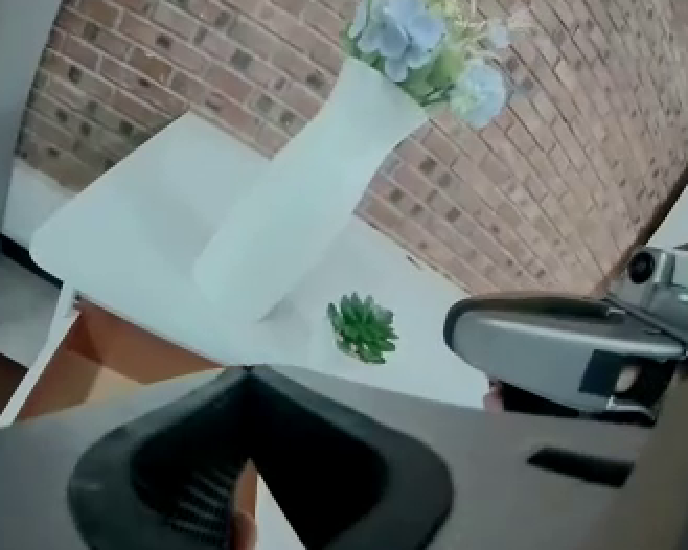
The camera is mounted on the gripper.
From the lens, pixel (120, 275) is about 21.9 centimeters away.
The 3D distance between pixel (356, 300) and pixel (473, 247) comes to 88.3 centimeters.
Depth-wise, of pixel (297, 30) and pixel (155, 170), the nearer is pixel (155, 170).
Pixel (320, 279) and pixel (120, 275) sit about 29.9 centimeters from each other.
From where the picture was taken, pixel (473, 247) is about 108.1 centimeters away.
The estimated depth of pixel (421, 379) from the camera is 49.9 centimeters.
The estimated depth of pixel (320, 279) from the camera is 47.9 centimeters.
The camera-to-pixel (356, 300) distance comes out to 31.2 centimeters.
